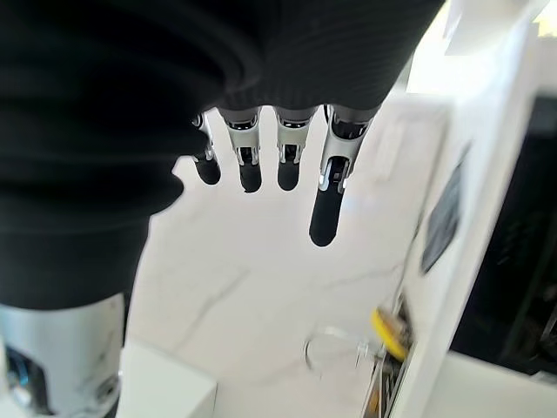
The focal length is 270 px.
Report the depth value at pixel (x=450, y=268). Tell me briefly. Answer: Roughly 55.9 centimetres from the viewpoint.
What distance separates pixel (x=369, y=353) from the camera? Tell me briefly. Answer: It's 109.0 centimetres away.
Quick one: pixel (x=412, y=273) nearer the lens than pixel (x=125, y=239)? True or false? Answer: False
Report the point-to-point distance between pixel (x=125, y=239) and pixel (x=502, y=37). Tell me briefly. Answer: About 99.5 centimetres.
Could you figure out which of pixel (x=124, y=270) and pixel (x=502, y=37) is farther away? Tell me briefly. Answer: I'd go with pixel (x=502, y=37).
